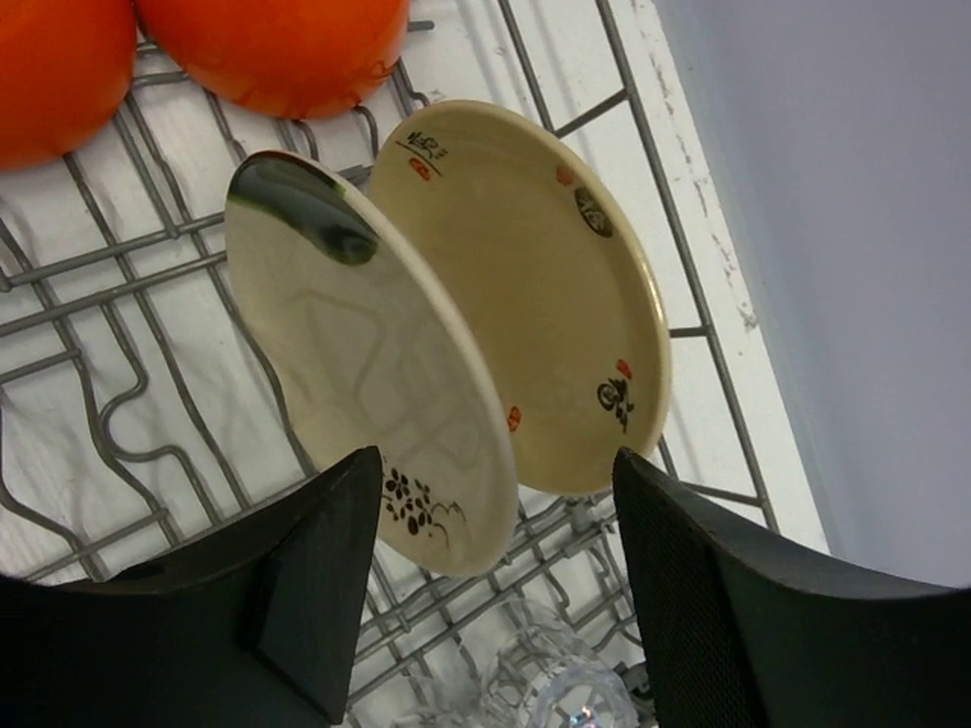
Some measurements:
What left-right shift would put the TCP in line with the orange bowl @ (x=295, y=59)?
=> For the orange bowl @ (x=295, y=59): 7.4cm to the left.
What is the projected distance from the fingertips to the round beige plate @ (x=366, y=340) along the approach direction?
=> I'd say 5.4cm.
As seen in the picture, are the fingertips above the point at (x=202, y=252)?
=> No.
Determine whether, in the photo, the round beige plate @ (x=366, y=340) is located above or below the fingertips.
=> The round beige plate @ (x=366, y=340) appears above the fingertips in the photo.
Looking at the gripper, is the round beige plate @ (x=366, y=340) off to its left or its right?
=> Pretty sure it's left.
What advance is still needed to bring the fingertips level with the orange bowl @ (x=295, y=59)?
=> Roughly 14.8cm ahead of the tips.
